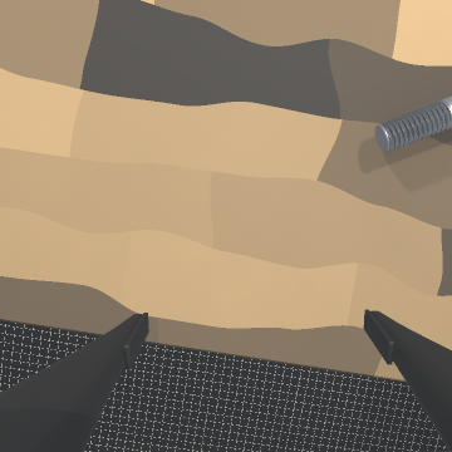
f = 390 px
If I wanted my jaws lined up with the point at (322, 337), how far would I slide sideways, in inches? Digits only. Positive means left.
-1.7

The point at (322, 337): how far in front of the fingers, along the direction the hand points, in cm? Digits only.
8.5

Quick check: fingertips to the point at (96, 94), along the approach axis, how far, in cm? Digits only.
9.5

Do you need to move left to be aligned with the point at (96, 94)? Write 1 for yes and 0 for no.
1

